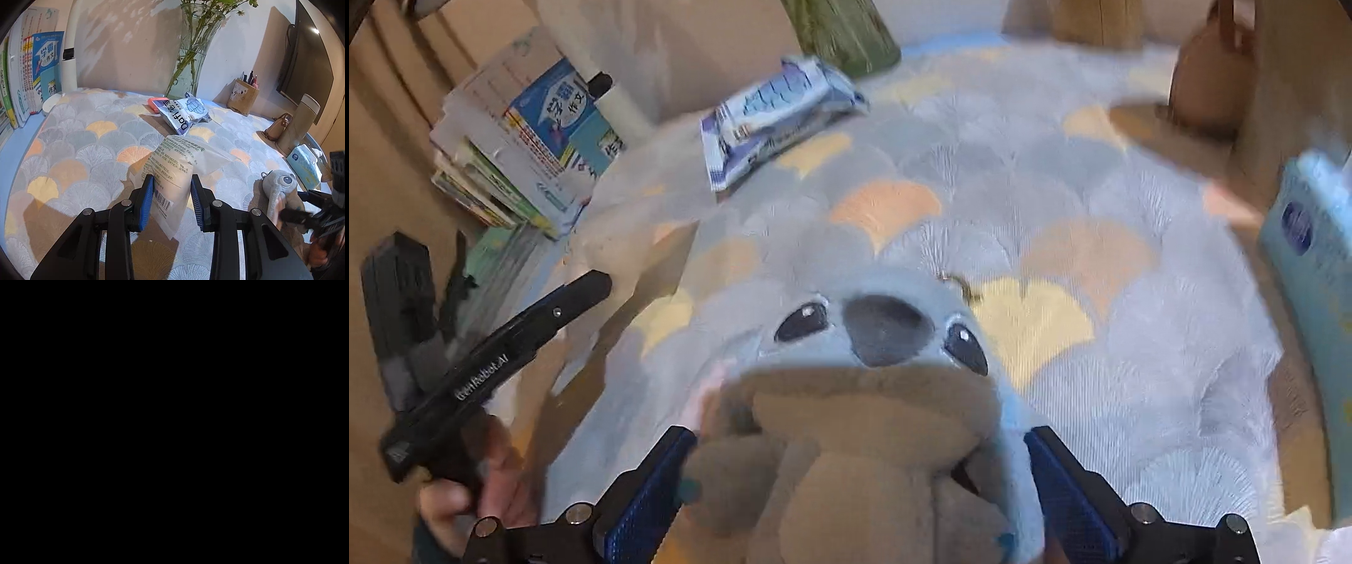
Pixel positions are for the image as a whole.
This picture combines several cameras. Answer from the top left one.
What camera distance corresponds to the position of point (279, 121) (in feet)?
0.969

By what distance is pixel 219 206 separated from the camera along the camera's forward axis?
0.069 metres

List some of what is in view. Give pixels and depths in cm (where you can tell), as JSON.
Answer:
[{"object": "clear plastic pouch", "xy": [173, 174]}, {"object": "blue tissue pack", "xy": [303, 164]}, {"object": "tablecloth", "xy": [82, 150], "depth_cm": 15.9}, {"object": "pen holder", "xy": [242, 98], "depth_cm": 38.6}, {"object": "blue-and-white wipes packet", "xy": [185, 112], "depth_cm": 22.3}]

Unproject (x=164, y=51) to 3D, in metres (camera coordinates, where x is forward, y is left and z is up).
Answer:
(0.313, 0.020, 0.266)

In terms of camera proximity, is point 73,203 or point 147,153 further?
point 147,153

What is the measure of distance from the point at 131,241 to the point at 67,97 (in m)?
0.301

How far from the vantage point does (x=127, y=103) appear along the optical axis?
0.286 m

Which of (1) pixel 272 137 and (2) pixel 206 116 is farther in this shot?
(1) pixel 272 137

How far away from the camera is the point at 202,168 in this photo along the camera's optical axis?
0.113 m

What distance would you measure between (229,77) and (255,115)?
22.4 cm

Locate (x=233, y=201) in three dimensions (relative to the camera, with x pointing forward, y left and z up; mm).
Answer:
(154, -84, -78)

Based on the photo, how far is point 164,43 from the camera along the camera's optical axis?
29.7 centimetres

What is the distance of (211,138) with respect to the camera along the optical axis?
252 millimetres

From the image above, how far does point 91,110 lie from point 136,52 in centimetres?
21.0

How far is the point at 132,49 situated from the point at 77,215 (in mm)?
391

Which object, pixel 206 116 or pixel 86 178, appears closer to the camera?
pixel 86 178

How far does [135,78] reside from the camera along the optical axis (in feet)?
1.157

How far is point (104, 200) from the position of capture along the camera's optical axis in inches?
4.73
